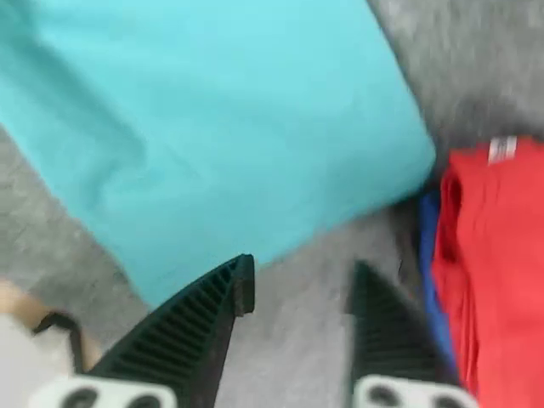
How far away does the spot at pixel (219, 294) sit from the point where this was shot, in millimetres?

111 millimetres

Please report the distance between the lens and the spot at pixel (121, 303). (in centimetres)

20.2 centimetres

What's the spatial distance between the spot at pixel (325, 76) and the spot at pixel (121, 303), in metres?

0.155 metres

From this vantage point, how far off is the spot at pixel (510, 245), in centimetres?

15.8 centimetres

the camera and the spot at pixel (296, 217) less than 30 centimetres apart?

yep

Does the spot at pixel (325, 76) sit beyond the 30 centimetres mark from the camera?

nope

